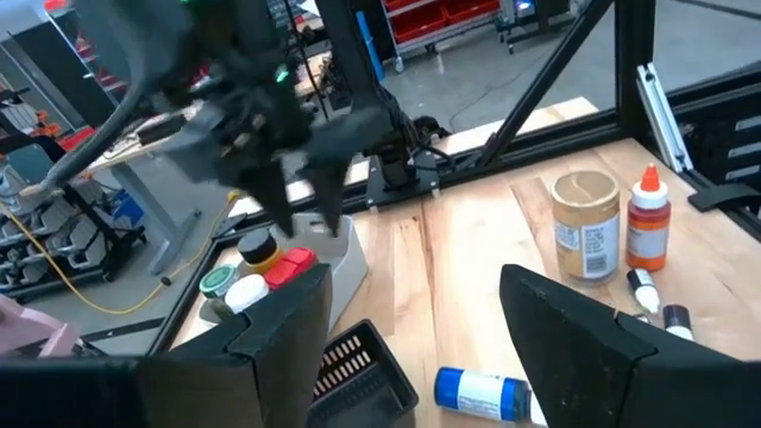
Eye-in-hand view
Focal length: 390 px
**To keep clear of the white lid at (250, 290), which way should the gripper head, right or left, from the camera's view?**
right

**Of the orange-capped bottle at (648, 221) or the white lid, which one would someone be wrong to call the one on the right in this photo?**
the white lid

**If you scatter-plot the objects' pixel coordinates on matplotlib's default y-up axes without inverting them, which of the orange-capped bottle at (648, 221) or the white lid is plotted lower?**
the orange-capped bottle

